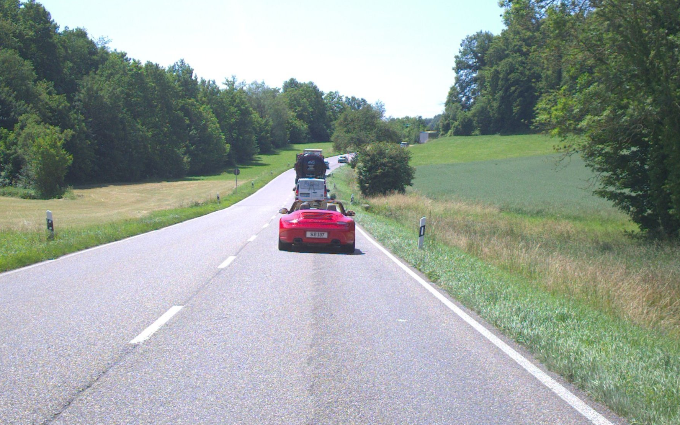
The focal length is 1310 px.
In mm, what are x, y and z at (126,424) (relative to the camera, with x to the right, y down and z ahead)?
(-1363, 1346, 8376)

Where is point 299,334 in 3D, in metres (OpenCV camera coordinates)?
(-0.44, 1.29, 13.97)

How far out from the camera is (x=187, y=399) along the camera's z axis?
9.49 metres

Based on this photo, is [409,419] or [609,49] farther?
[609,49]

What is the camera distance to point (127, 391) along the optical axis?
9.69 metres

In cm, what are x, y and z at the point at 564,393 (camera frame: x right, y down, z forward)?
(175, 140, 1023)

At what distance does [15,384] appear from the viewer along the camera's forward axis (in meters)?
9.90

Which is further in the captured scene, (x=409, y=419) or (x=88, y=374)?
(x=88, y=374)

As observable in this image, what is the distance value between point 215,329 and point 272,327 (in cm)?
64

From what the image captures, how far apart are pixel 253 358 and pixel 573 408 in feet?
11.3

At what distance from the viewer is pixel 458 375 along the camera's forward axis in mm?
10980

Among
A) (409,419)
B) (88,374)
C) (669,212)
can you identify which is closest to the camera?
(409,419)

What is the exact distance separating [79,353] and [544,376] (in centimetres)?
417

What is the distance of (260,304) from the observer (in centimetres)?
1732

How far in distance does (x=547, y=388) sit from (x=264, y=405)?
8.46ft

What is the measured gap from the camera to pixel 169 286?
19.9 meters

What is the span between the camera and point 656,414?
8.58 metres

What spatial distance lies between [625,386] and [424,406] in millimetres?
1566

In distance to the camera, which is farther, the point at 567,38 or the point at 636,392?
the point at 567,38

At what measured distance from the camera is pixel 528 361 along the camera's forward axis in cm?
1224

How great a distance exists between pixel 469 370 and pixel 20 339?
455 centimetres

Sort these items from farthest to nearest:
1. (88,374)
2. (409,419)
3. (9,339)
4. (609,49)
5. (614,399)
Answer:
(609,49)
(9,339)
(88,374)
(614,399)
(409,419)

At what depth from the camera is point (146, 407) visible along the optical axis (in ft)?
29.7
